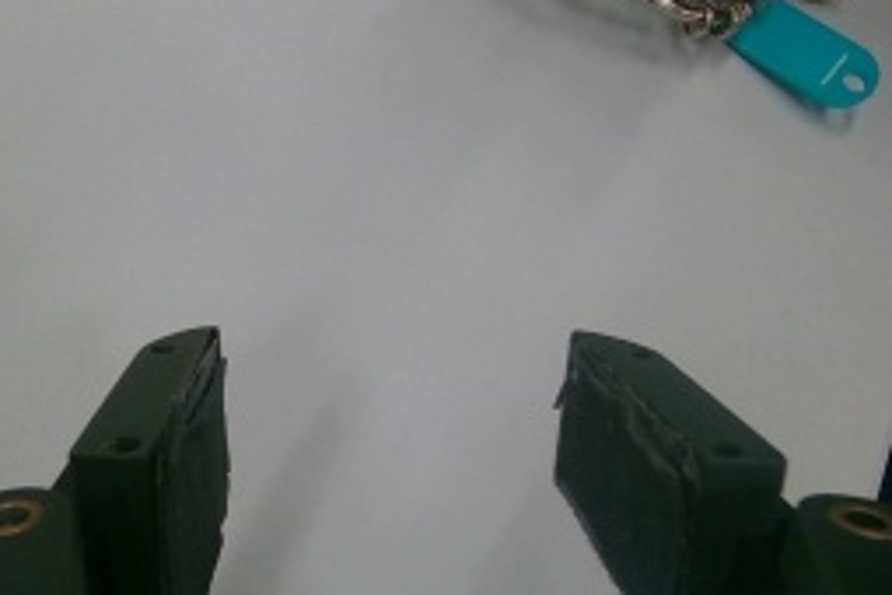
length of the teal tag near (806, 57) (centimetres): 4.3
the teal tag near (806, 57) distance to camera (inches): 8.9
